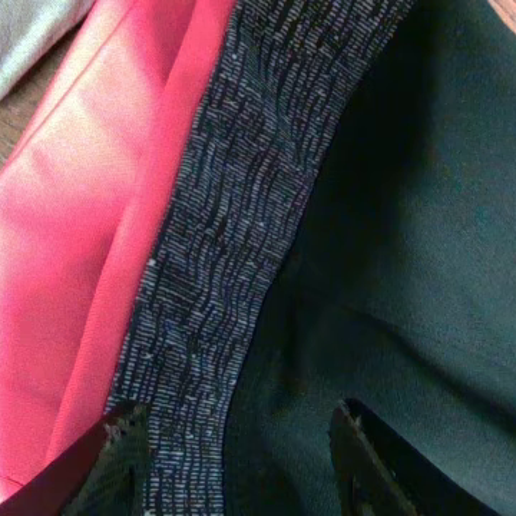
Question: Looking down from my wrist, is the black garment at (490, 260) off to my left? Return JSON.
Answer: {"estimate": false}

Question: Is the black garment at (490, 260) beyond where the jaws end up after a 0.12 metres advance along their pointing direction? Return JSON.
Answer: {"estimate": false}

